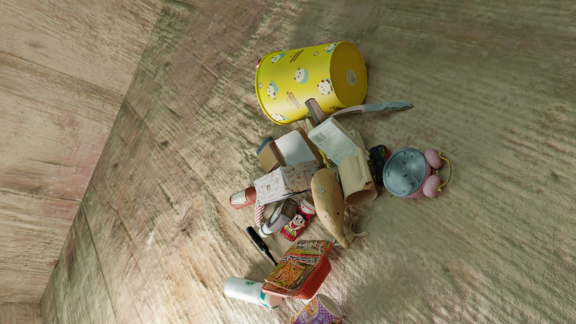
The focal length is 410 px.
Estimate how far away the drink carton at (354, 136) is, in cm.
115.7
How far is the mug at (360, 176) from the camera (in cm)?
105.0
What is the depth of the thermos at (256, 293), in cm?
127.0
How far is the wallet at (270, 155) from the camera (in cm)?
141.0
